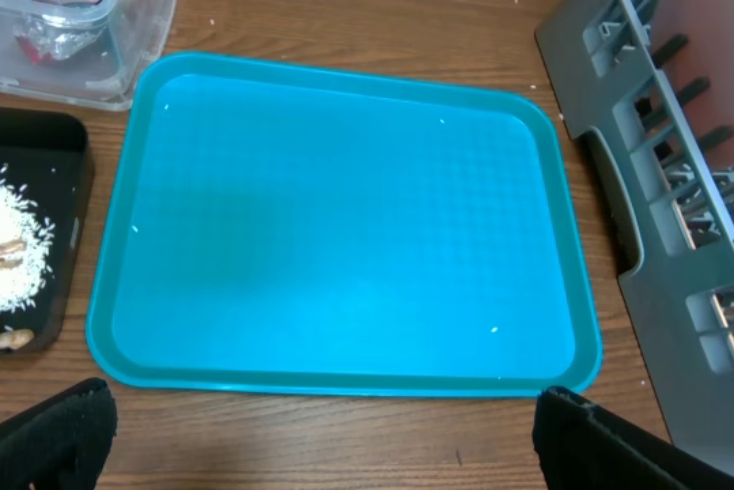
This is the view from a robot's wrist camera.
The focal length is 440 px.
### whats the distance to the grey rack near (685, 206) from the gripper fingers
I estimate 40.6cm.

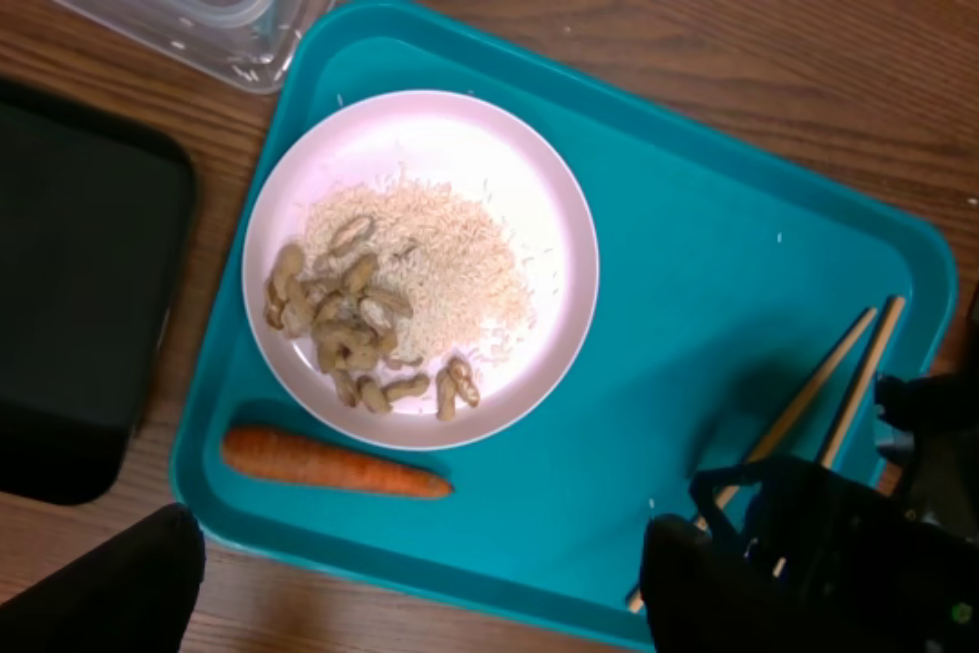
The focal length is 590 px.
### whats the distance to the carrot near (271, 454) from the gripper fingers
I estimate 22.7cm.

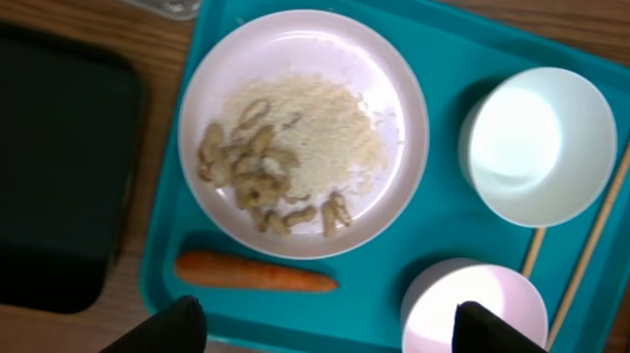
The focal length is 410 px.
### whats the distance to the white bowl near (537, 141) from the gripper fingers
I estimate 31.4cm.

